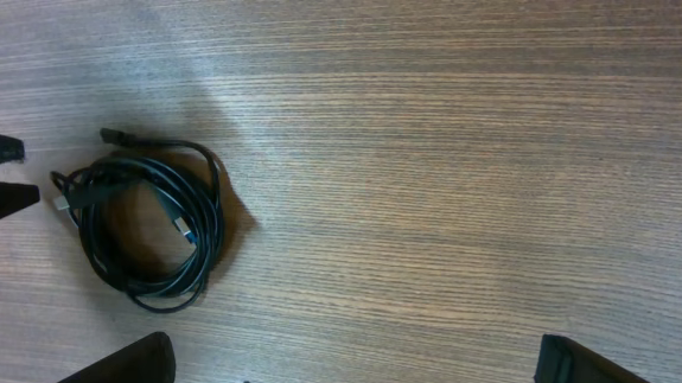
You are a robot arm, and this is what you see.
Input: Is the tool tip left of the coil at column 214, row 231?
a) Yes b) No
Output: b
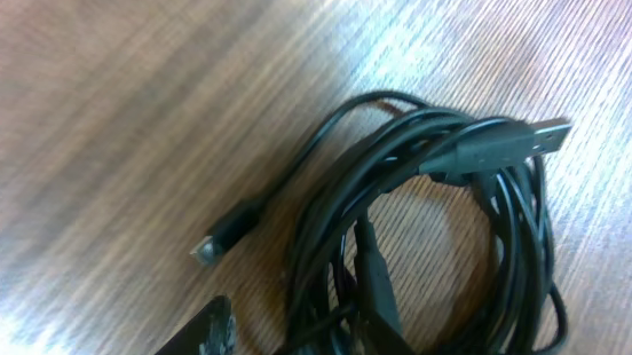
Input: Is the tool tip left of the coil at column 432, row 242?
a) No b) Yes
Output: b
